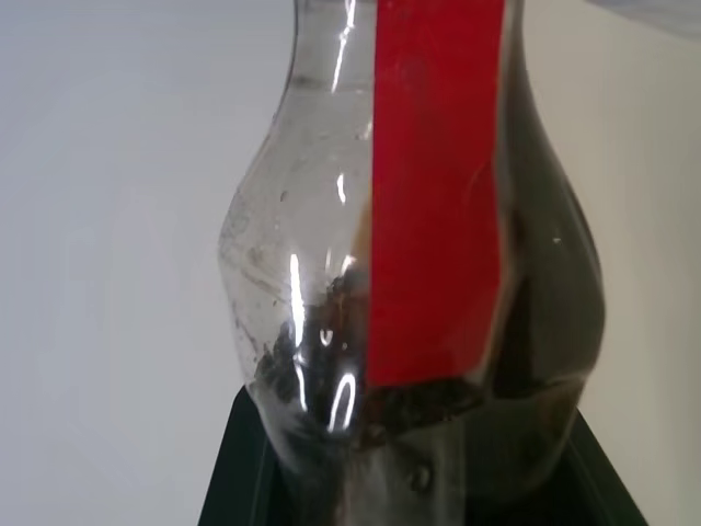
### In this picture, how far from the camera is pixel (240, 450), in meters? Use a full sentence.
Pixel (240, 450) has a depth from the camera of 0.066m.

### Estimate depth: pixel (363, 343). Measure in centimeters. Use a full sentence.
Pixel (363, 343) lies at roughly 7.7cm from the camera.

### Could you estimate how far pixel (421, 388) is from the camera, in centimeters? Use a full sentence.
The distance from the camera to pixel (421, 388) is 6.4cm.

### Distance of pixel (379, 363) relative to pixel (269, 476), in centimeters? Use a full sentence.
The real-world distance between pixel (269, 476) and pixel (379, 363) is approximately 2.4cm.

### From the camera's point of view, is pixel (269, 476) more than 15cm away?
nope

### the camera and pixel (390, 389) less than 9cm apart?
yep

